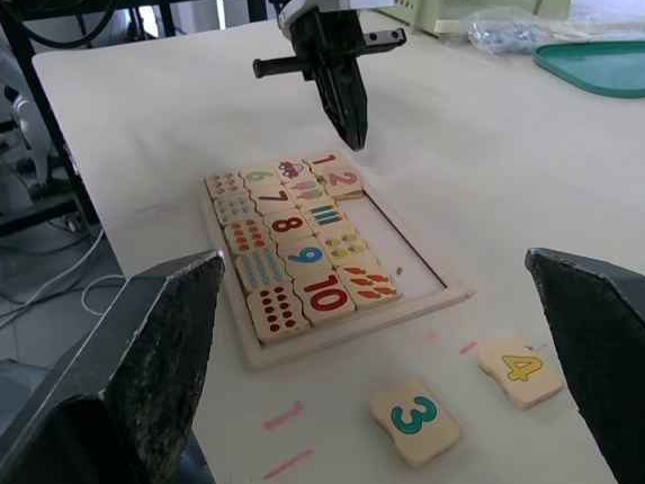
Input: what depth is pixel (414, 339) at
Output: 235 millimetres
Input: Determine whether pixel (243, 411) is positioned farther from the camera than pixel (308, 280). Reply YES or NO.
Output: NO
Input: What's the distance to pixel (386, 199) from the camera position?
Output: 335 millimetres
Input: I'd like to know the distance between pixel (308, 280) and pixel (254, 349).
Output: 54 millimetres
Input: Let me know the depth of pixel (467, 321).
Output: 243 millimetres
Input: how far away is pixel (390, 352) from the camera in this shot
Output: 229 millimetres
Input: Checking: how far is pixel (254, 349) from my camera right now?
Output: 231 millimetres
